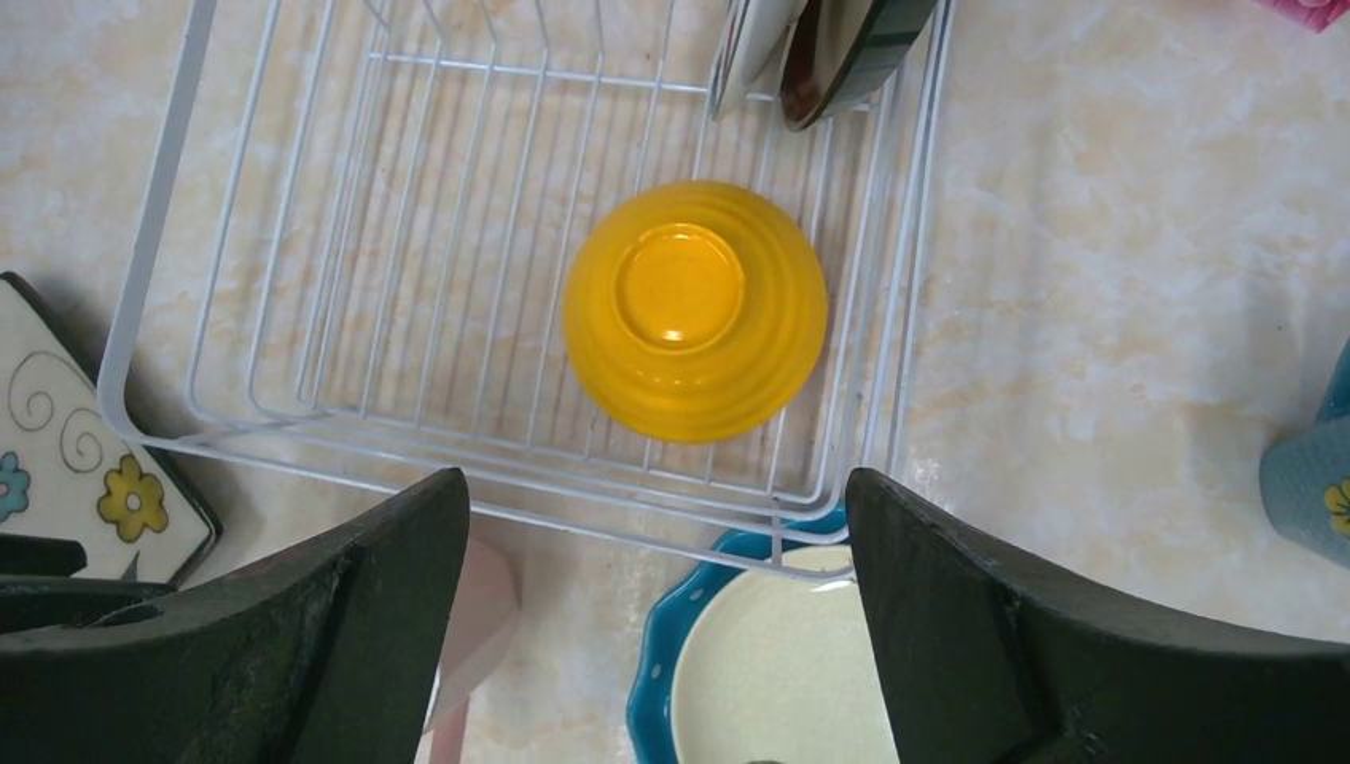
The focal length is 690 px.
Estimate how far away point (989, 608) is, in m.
0.083
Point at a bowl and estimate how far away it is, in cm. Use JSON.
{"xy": [696, 303], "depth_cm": 28.3}
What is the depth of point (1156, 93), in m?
0.337
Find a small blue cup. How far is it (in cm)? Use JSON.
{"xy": [1306, 465], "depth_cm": 27.6}
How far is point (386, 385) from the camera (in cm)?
37.7
